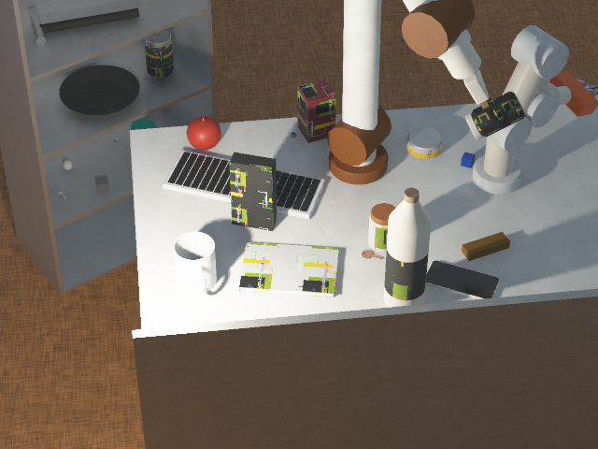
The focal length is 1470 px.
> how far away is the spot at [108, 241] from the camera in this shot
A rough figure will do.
4.6 metres
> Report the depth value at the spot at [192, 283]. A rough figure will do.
3.2 metres
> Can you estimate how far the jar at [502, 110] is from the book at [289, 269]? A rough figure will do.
0.6 metres
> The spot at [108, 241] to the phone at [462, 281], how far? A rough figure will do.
1.7 metres
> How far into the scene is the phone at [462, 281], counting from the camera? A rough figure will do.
3.2 metres
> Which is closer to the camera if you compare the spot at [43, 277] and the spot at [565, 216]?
the spot at [565, 216]
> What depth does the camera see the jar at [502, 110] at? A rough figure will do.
3.1 metres
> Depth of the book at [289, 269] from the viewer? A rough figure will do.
3.2 metres
